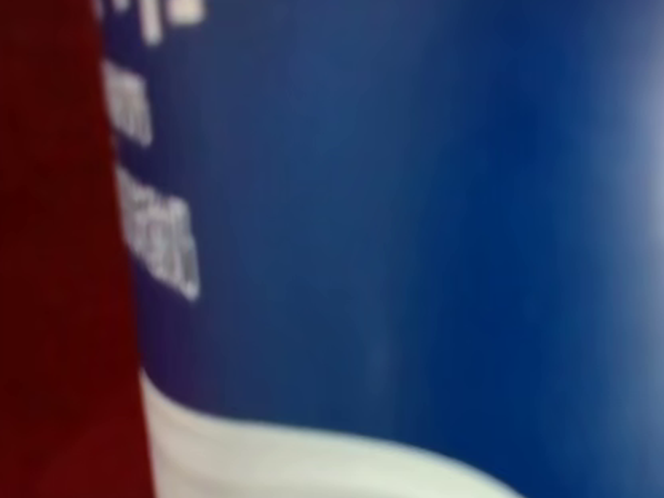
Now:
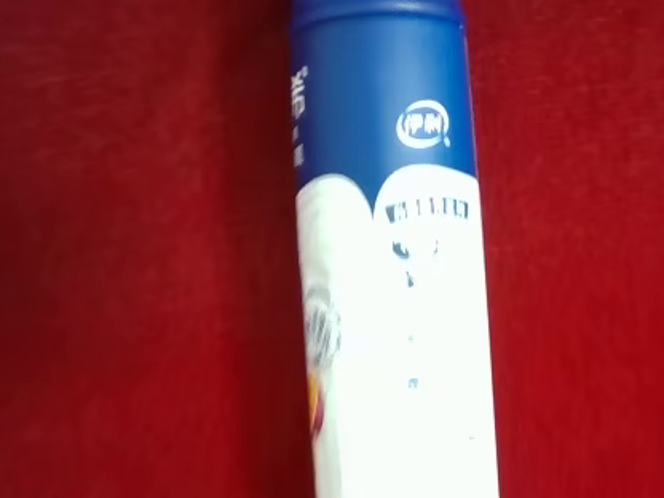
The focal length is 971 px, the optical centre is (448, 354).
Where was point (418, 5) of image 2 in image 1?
out of view
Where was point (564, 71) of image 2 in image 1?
out of view
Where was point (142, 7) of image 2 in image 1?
out of view
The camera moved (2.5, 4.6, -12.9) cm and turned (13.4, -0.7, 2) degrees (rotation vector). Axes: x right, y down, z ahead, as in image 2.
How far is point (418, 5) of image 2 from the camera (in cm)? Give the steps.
Match in image 1: out of view, so can't triangulate
Depth by eye ≈ 23.8 cm
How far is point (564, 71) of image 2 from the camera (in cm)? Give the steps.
Match in image 1: out of view, so can't triangulate
Depth by eye ≈ 28.9 cm
